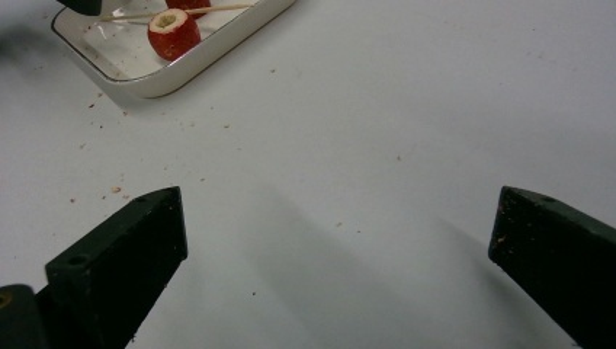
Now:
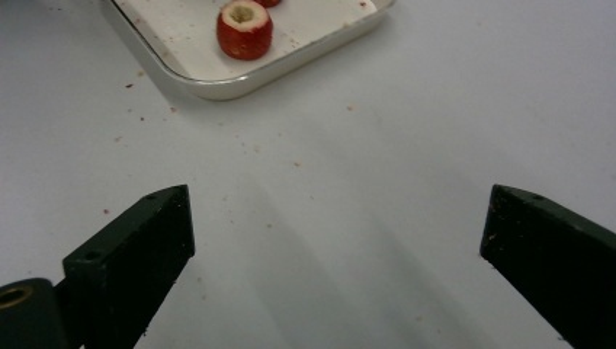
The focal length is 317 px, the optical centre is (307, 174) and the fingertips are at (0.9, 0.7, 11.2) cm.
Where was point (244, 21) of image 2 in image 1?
[167, 25]
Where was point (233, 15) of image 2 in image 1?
[159, 24]
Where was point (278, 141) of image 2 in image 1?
[210, 113]
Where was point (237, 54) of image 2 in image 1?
[171, 55]
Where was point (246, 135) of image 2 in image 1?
[183, 116]
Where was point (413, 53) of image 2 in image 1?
[331, 11]
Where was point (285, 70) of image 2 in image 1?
[211, 55]
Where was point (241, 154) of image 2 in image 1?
[180, 132]
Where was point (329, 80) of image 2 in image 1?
[255, 54]
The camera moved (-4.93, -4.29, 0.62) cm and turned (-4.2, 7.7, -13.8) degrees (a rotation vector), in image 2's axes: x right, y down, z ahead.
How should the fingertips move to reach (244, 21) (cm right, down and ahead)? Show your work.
Match in image 1: (167, 25)
Lens distortion: small
With the camera's turn undone = (167, 25) rotated by (4.2, -7.7, 13.8) degrees = (154, -54)
Shift in x = 154 − 244 = -90 px
Pixels from centre = 154 − 307 = -153 px
Depth = (focal length × move right − pixels from centre × move ahead) ÷ shift = (317 × (-4.93) − (-153) × 0.62) ÷ (-90) = (-1562.81 − (-94.86)) ÷ (-90) = -1467.95 ÷ (-90) = 16.3 cm
Right of the camera = (x − centre x) × depth ÷ focal length = (244 − 307) × 16.3 ÷ 317 = -3.2 cm
Down from the camera = (y − centre y) × depth ÷ focal length = (21 − 174) × 16.3 ÷ 317 = -7.9 cm
From the fingertips = (right, down, depth) − fingertips = (-3.2, -7.9, 16.3) − (0.9, 0.7, 11.2) = (-4.1, -8.6, 5.1) cm
Between the fingers? no
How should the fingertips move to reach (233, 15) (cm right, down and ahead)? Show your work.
Match in image 1: (159, 24)
Lens distortion: small
With the camera's turn undone = (159, 24) rotated by (4.2, -7.7, 13.8) degrees = (145, -58)
Shift in x = 145 − 233 = -88 px
Pixels from centre = 145 − 307 = -162 px
Depth = (focal length × move right − pixels from centre × move ahead) ÷ shift = (317 × (-4.93) − (-162) × 0.62) ÷ (-88) = (-1562.81 − (-100.44)) ÷ (-88) = -1462.37 ÷ (-88) = 16.6 cm
Right of the camera = (x − centre x) × depth ÷ focal length = (233 − 307) × 16.6 ÷ 317 = -3.9 cm
Down from the camera = (y − centre y) × depth ÷ focal length = (15 − 174) × 16.6 ÷ 317 = -8.3 cm
From the fingertips = (right, down, depth) − fingertips = (-3.9, -8.3, 16.6) − (0.9, 0.7, 11.2) = (-4.8, -9.0, 5.4) cm
Between the fingers? no
